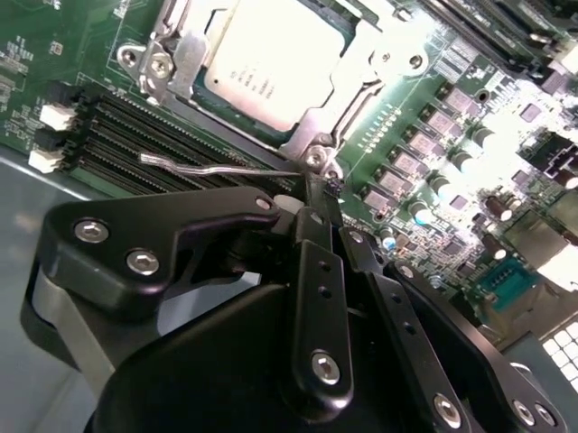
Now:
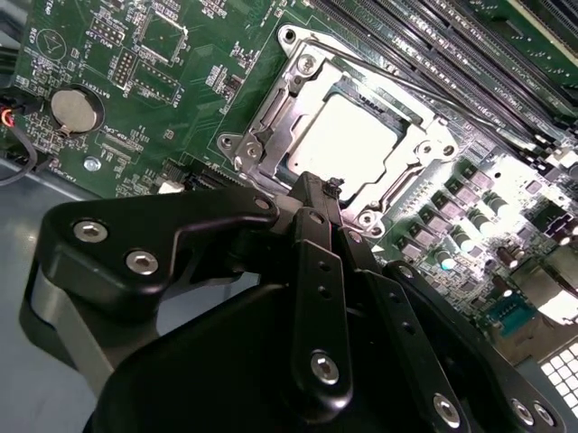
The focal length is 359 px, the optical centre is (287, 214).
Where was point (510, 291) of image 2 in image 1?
[504, 252]
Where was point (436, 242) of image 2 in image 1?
[409, 189]
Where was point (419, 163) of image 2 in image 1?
[378, 80]
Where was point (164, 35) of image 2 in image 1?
out of view
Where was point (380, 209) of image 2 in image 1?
[333, 145]
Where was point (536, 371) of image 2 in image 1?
[537, 350]
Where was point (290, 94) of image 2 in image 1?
out of view
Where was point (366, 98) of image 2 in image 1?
out of view
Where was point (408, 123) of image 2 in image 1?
[358, 19]
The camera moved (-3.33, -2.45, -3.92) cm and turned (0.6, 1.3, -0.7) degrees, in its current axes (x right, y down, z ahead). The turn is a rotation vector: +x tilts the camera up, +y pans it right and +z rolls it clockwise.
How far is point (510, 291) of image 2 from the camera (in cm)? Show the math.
In image 1: (504, 252)
Lens distortion: small
Corrected for the turn = (504, 252) rotated by (-0.6, -1.3, 0.7) degrees = (493, 258)
Shift in y = 258 − 291 = -33 px
Pixels from centre = 258 − 214 = 44 px
Depth = (focal length × move down − pixels from centre × move ahead) ÷ shift = (359 × (-2.45) − 44 × (-3.92)) ÷ (-33) = (-879.55 − (-172.48)) ÷ (-33) = -707.07 ÷ (-33) = 21.4 cm
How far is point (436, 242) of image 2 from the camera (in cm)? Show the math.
In image 1: (409, 189)
Lens distortion: small
Corrected for the turn = (409, 189) rotated by (-0.6, -1.3, 0.7) degrees = (400, 194)
Shift in y = 194 − 242 = -48 px
Pixels from centre = 194 − 214 = -20 px
Depth = (focal length × move down − pixels from centre × move ahead) ÷ shift = (359 × (-2.45) − (-20) × (-3.92)) ÷ (-48) = (-879.55 − 78.4) ÷ (-48) = -957.95 ÷ (-48) = 20.0 cm
